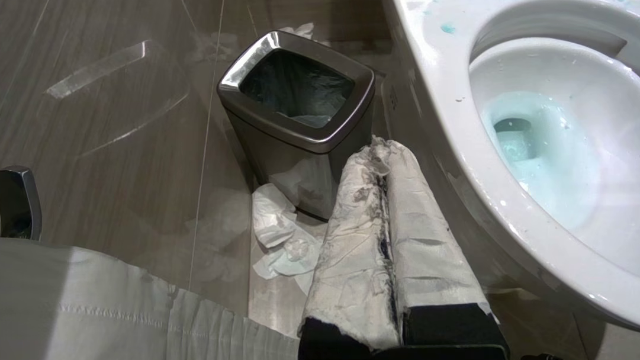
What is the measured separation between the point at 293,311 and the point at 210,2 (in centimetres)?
55.8

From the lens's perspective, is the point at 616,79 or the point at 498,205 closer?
the point at 498,205

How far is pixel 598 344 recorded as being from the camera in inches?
24.84

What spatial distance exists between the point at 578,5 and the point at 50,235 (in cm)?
62.3

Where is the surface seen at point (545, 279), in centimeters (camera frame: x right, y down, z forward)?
(20.7, 9.1, 34.2)

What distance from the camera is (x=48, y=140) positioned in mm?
251

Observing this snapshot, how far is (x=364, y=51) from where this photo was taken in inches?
42.08

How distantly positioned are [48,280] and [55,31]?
0.650ft

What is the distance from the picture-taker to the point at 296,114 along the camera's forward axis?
2.494 feet

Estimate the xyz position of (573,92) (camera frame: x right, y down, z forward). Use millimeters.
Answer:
(382, -132, 555)

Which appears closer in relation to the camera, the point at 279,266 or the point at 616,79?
the point at 616,79

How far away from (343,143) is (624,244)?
15.18 inches

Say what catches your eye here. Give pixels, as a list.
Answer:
- bin [297,112]

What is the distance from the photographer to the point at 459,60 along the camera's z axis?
45.3 centimetres

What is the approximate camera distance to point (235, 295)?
2.106ft

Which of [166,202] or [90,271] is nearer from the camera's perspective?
[90,271]

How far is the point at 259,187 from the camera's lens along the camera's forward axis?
82.6 cm

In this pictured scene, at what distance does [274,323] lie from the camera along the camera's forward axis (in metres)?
0.705
